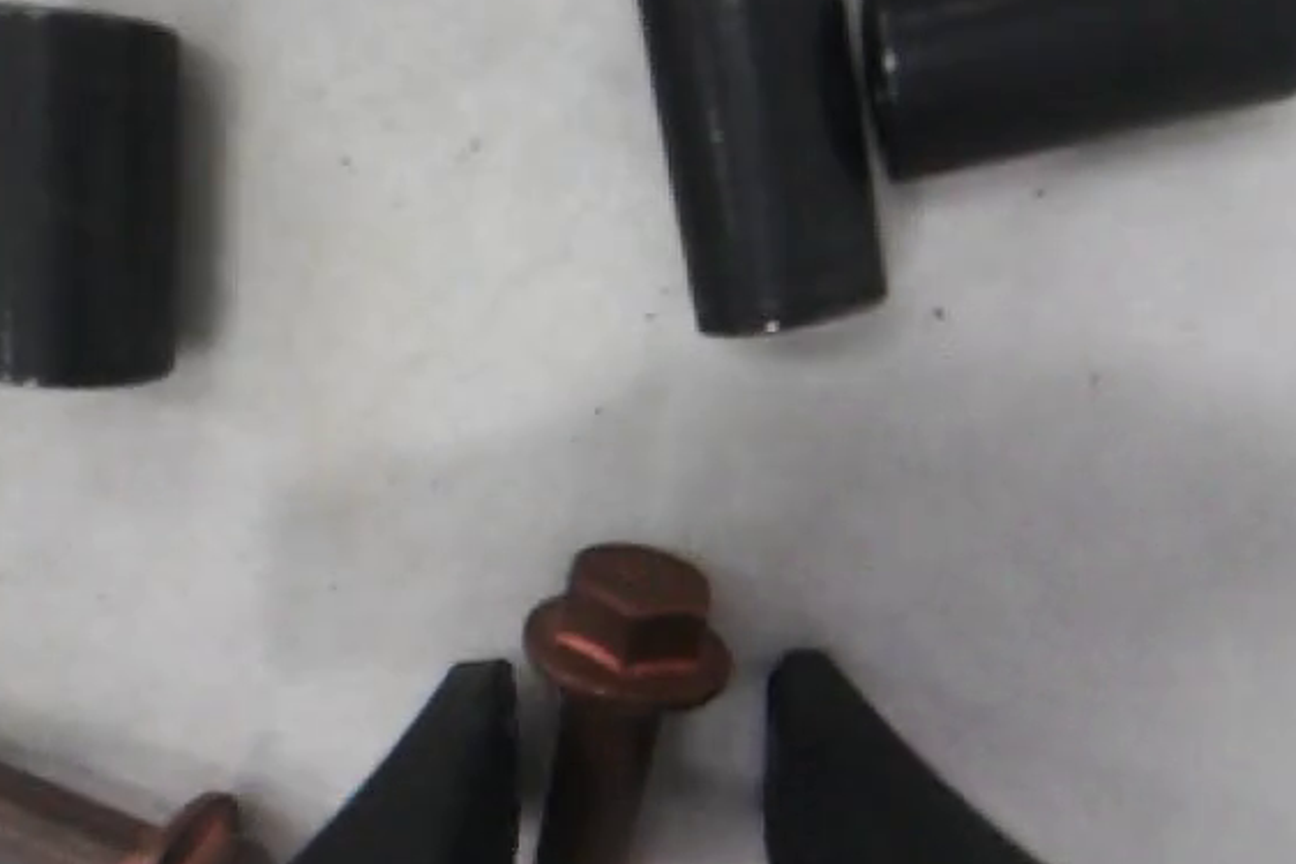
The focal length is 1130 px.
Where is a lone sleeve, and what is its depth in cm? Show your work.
Location: (74, 194)
Endpoints: (76, 10), (76, 385)
Size in pixels = 385 − 10 = 375 px
Actual size ≈ 3.1 cm
Depth = focal length × actual size / size in pixels = 1130 × 3.1 / 375 = 9.3 cm
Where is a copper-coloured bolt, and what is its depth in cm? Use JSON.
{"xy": [598, 809], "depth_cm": 11.0}
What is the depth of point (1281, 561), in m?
0.108
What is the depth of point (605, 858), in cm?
11.1
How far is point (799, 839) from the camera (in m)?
0.100
